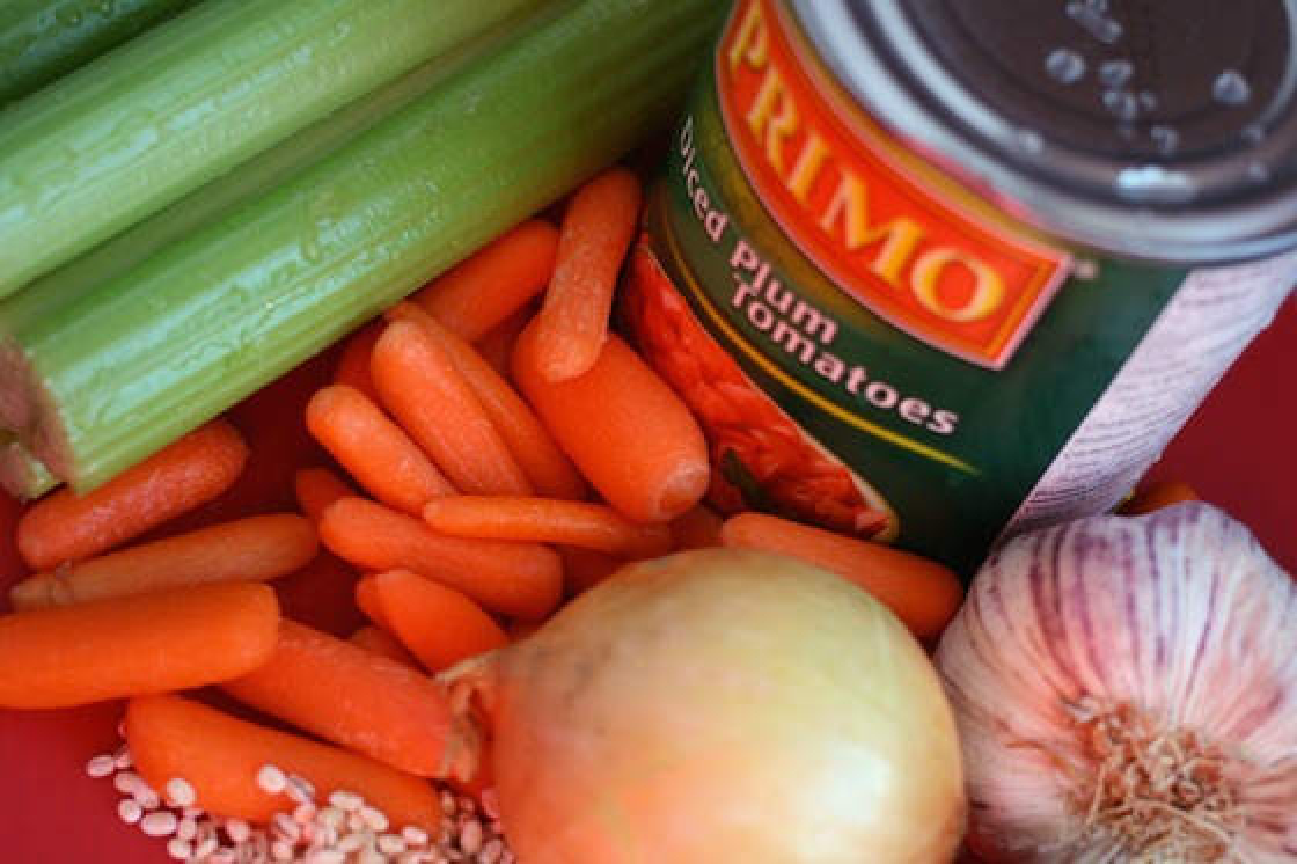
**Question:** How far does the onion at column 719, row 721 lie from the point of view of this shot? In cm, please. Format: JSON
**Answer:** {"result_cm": 41.6}

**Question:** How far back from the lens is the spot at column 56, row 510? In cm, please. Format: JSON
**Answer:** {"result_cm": 47.1}

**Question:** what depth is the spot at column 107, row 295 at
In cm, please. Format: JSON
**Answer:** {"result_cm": 45.2}

